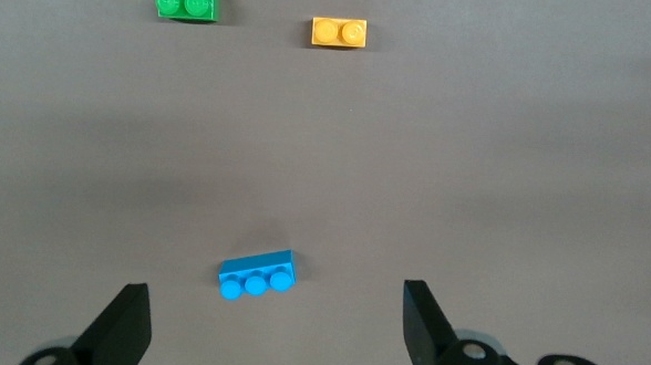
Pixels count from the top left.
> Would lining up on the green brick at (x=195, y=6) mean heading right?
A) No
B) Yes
A
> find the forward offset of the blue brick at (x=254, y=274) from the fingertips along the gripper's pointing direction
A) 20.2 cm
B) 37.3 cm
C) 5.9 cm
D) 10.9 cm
B
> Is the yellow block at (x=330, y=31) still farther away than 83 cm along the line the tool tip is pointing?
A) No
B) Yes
A
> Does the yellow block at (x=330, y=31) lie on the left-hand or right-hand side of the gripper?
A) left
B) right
B
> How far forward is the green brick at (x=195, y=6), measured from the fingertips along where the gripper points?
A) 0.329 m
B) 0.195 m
A
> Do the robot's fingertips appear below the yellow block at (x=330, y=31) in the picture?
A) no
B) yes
B
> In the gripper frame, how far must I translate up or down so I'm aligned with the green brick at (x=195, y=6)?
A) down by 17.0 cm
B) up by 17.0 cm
B
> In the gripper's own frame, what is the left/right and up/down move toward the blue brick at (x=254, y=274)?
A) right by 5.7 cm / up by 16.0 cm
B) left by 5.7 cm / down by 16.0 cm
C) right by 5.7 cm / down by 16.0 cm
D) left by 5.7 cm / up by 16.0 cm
B
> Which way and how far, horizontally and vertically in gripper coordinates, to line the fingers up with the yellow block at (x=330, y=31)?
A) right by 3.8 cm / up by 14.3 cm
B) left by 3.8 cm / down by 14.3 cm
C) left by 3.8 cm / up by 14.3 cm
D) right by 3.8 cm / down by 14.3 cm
A
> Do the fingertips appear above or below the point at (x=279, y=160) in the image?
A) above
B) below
B
